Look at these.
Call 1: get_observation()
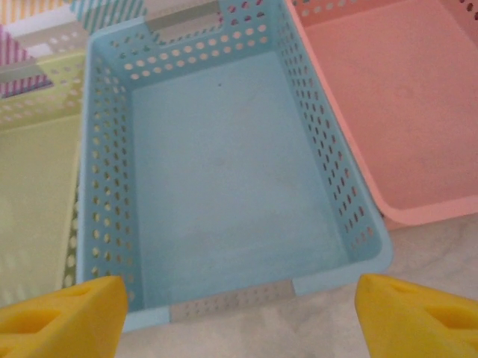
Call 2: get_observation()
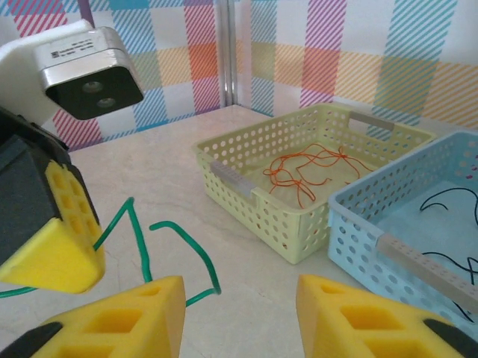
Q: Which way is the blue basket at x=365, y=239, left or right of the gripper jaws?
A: right
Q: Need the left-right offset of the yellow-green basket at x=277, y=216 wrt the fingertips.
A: right: 4.1 cm
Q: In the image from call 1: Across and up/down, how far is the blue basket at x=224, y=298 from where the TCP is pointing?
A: left: 0.9 cm and down: 7.3 cm
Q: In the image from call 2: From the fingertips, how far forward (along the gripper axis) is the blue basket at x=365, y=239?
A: 14.6 cm
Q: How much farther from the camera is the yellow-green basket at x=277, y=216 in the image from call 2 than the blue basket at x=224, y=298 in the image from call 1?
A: 12.9 cm
